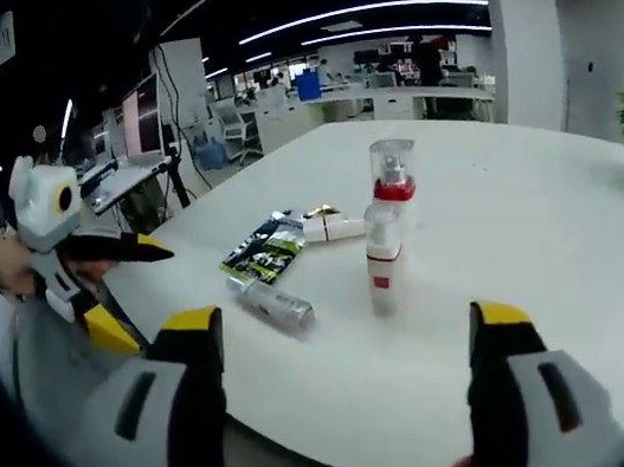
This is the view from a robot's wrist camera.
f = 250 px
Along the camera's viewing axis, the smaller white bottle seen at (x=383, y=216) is 20.4 centimetres out.
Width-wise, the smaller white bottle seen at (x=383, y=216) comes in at 2.8 centimetres.
